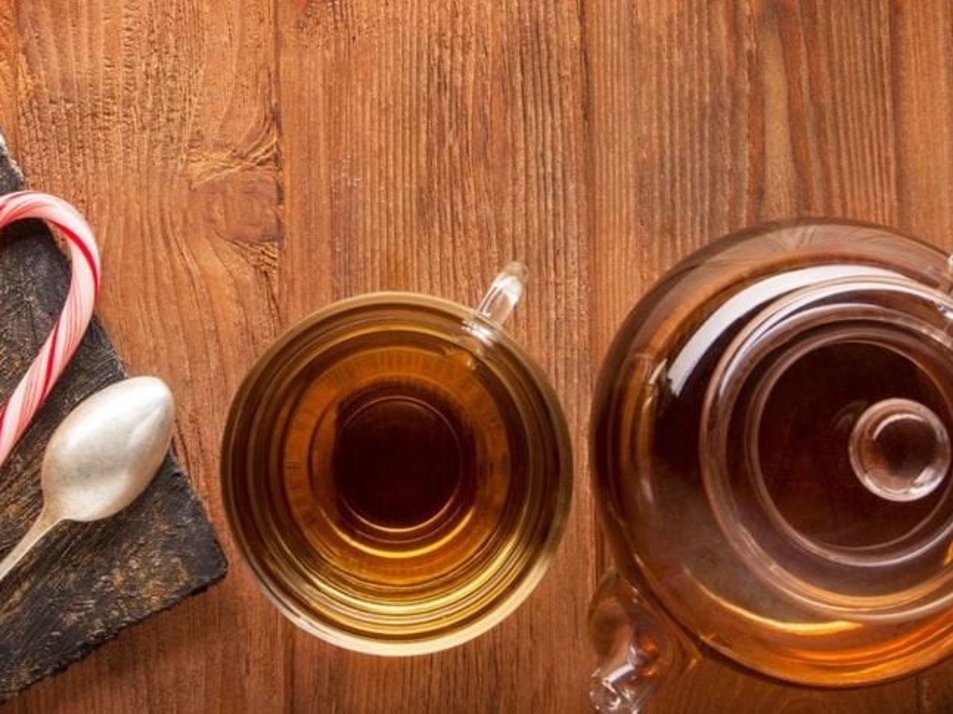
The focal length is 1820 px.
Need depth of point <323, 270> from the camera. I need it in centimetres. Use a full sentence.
In camera coordinates, point <323, 270> has a depth of 47.5 cm.
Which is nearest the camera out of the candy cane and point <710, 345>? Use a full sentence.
Of the candy cane and point <710, 345>, the shallower in depth is point <710, 345>.
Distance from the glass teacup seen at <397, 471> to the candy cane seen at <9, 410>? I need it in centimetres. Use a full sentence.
The distance of the candy cane seen at <9, 410> from the glass teacup seen at <397, 471> is about 10.2 cm.
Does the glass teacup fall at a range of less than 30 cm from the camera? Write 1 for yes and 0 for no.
0
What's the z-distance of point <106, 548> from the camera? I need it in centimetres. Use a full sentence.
The distance from the camera to point <106, 548> comes out to 47.0 cm.
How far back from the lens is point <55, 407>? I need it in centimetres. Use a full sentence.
In camera coordinates, point <55, 407> has a depth of 47.2 cm.
